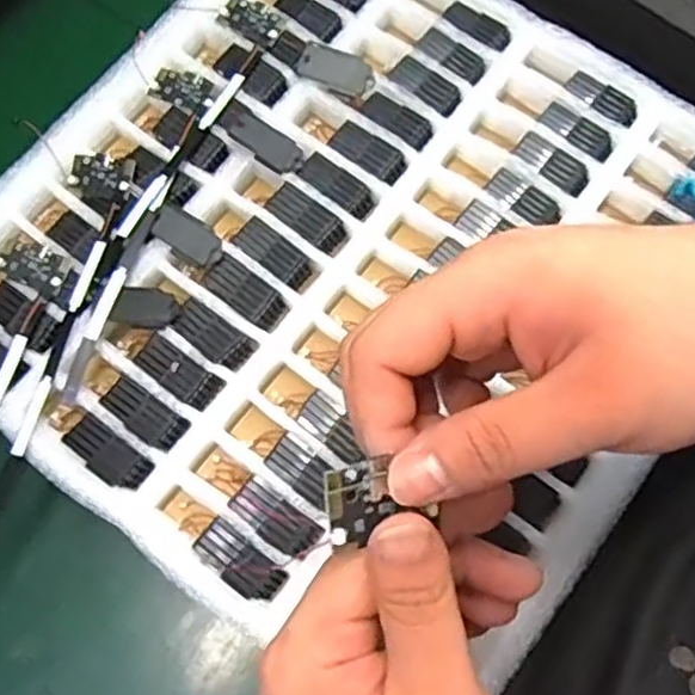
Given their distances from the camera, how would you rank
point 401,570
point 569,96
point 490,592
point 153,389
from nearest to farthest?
point 401,570 → point 490,592 → point 153,389 → point 569,96

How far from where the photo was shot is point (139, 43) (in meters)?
0.404

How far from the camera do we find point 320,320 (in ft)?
1.196

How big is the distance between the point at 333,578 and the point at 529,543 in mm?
139

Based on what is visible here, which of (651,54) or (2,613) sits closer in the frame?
(2,613)

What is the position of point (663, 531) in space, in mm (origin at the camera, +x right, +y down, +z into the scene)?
(133, 77, 316)

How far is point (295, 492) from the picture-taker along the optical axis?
13.22 inches

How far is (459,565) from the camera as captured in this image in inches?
9.64

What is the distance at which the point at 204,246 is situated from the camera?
0.367 meters

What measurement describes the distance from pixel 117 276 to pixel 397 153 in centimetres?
15.6

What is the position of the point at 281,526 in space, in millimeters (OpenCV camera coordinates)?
(-29, 79, 332)

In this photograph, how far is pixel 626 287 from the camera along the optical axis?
0.647ft

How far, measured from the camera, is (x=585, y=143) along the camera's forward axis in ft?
1.271

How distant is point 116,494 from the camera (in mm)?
337

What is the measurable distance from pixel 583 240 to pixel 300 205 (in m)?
0.199

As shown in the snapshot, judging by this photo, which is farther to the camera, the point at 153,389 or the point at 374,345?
the point at 153,389

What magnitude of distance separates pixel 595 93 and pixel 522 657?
282 mm

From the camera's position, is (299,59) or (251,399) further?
(299,59)

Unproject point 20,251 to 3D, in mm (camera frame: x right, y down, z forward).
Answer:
(-162, -48, 368)

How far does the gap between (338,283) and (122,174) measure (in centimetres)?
12.4

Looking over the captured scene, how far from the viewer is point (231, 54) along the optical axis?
41.0 centimetres

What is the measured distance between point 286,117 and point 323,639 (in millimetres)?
275

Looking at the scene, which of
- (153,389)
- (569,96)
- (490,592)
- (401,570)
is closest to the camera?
(401,570)
